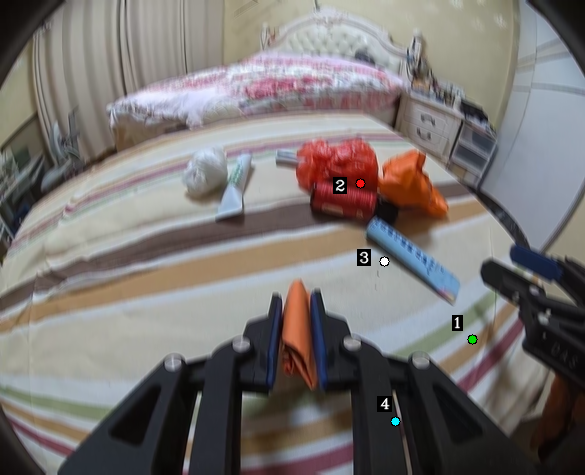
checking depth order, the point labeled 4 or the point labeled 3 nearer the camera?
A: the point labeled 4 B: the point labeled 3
A
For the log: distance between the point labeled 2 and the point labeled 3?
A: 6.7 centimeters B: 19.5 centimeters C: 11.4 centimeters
A
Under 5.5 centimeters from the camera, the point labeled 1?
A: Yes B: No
B
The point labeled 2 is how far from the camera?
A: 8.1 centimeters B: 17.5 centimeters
B
